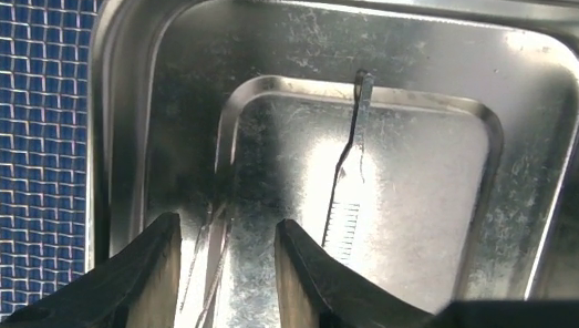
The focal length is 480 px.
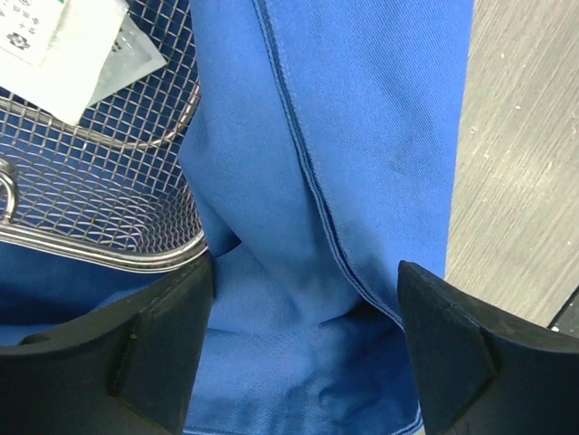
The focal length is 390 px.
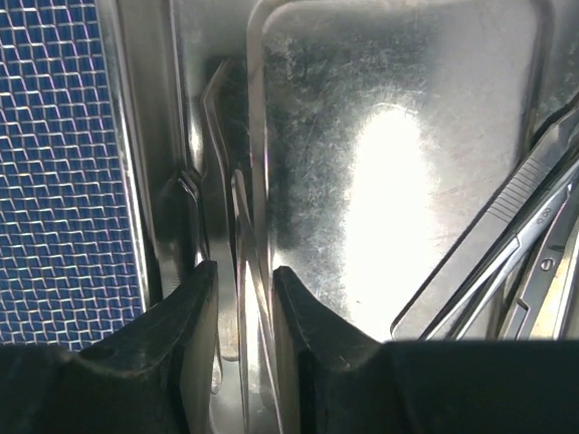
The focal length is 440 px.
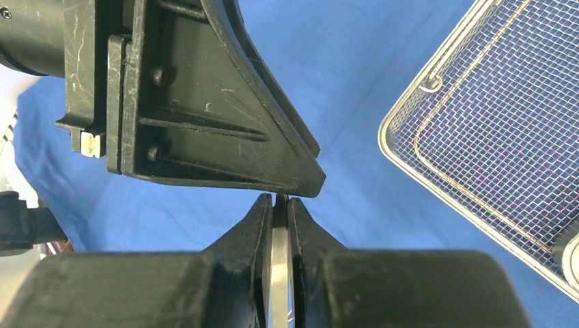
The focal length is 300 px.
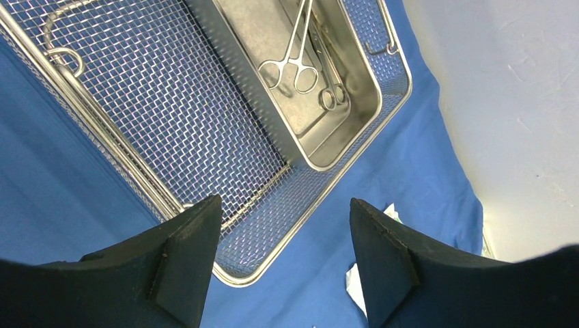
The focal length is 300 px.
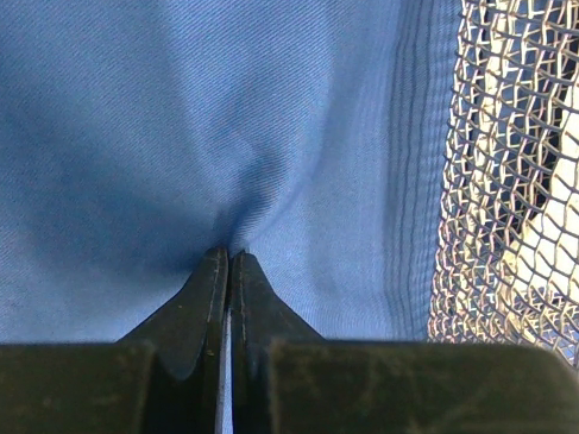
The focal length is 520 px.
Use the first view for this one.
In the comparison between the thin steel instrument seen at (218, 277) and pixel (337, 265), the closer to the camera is pixel (337, 265).
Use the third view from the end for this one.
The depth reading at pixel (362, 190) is 329 mm.
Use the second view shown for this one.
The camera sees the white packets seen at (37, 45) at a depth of 153 mm.
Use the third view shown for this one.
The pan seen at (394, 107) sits 148 mm from the camera.
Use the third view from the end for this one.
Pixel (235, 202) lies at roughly 396 mm from the camera.
